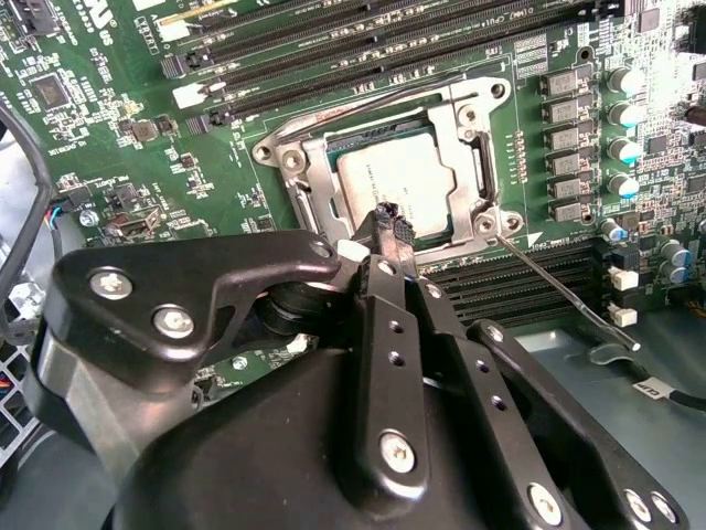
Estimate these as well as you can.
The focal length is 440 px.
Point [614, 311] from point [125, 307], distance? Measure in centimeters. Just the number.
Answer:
19.7
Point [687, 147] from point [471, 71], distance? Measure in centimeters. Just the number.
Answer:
9.3
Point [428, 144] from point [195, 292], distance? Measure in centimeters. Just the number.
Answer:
11.6
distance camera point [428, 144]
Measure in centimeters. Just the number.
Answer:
16.7
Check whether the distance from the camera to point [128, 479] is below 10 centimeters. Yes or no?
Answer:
yes
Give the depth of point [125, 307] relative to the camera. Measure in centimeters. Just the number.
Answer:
6.9
